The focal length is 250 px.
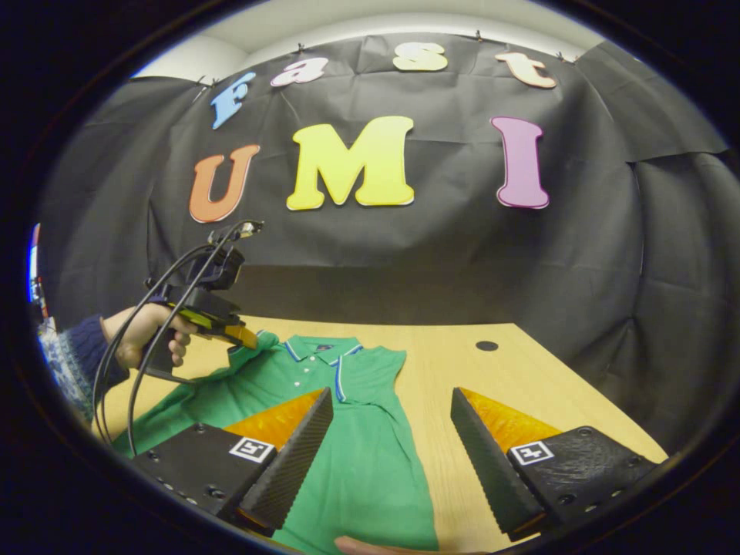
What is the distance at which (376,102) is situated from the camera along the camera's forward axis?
0.578 meters

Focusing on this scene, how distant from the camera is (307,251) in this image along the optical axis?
636 mm

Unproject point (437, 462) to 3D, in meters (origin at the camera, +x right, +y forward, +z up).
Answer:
(0.071, 0.202, -0.247)

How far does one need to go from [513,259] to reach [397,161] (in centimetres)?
42.1

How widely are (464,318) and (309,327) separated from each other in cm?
42.2

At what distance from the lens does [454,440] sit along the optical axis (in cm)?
23.7

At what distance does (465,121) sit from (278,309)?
2.726ft

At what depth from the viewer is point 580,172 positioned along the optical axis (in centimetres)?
45.5

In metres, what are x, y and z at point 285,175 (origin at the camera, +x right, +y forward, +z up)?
(-0.251, 0.632, 0.335)

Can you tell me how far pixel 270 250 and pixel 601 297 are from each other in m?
0.972

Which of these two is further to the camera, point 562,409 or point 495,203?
point 495,203

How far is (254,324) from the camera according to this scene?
648 millimetres

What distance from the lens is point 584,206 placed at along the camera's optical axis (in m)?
0.470

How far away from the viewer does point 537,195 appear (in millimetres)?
497

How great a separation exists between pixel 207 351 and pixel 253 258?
1.055 ft

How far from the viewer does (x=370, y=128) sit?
1.919ft

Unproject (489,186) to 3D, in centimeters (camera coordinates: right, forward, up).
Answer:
(29.3, 53.0, 26.6)

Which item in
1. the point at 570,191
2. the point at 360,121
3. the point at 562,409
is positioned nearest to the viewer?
the point at 562,409

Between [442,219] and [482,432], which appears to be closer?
[482,432]

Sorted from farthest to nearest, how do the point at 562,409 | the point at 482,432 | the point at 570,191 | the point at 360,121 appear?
the point at 360,121 → the point at 570,191 → the point at 562,409 → the point at 482,432

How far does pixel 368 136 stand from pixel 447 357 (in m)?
0.667

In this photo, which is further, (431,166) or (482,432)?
(431,166)

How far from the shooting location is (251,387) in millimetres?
352
